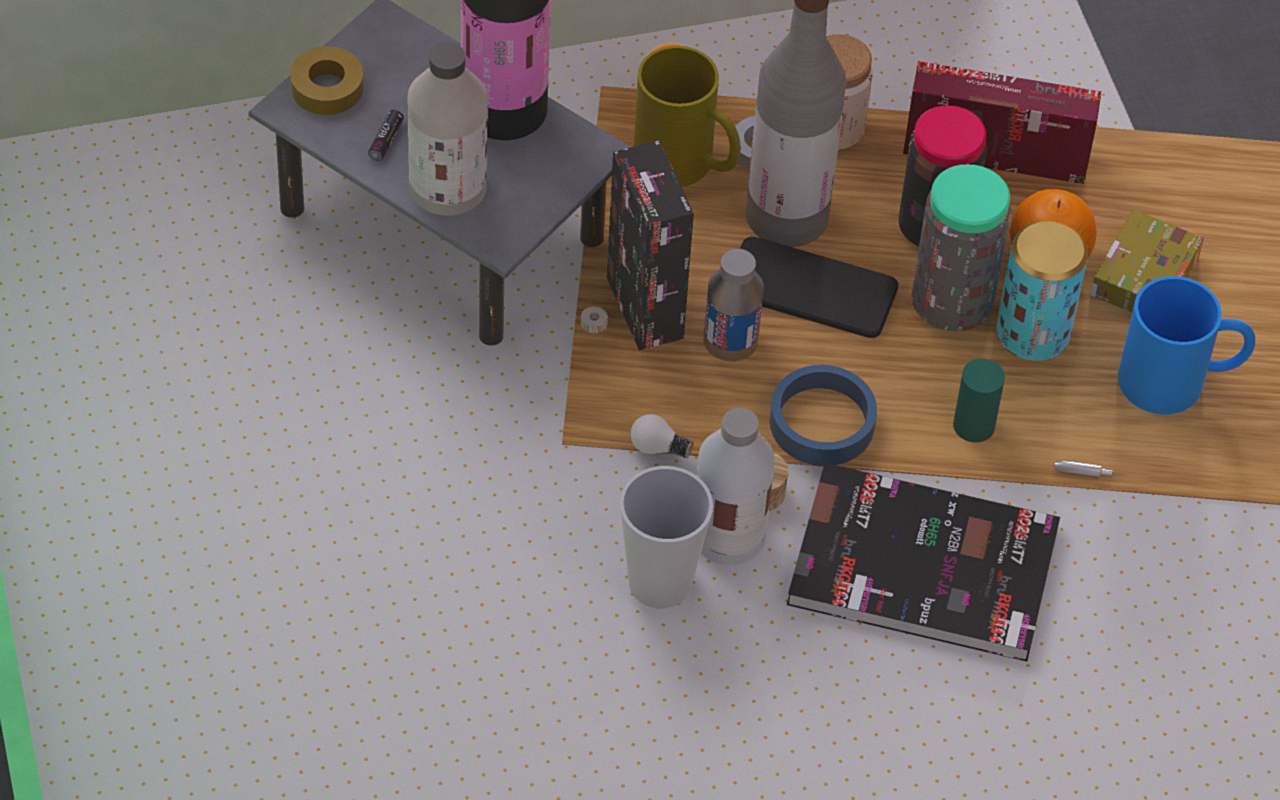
I'd like the distance from the camera to the bottle at (x=733, y=307). Tell me briefly.
Answer:
It's roughly 3.1 m from the lens.
In this photo, does the box at (x=1144, y=258) lie less than 7 m from the point the shot was taken from?
Answer:
yes
Can you tell how far the jar at (x=961, y=248) is from the camera? Tell me briefly.
Answer:
The jar at (x=961, y=248) sits about 3.1 m away.
Distance from camera to point (x=818, y=206): does it exceed 1 m?
Answer:
yes
what depth is point (x=988, y=307) at
Tell me briefly.
Answer:
Close to 3.2 m.
Tell me how far into the scene point (x=397, y=83) sits, measured from the camera. Tell me briefly.
Answer:
The camera is 3.2 m from point (x=397, y=83).
The book at (x=924, y=561) is how far from the camera? Tell me briefly.
Answer:
The book at (x=924, y=561) sits about 3.0 m away.
